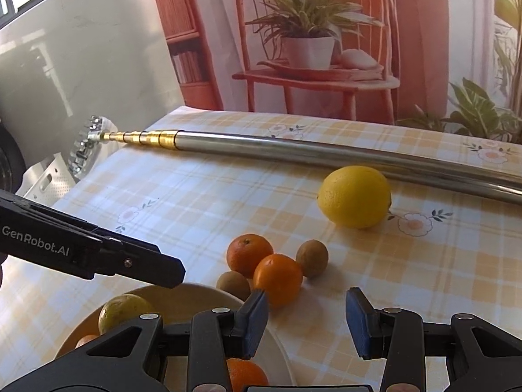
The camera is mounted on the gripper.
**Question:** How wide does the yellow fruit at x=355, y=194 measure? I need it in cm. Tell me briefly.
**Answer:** I'd put it at 6.1 centimeters.

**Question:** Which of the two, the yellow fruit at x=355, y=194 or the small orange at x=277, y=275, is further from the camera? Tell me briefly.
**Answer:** The yellow fruit is the more distant one.

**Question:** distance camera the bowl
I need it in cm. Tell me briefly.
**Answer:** It's roughly 22.7 centimeters from the lens.

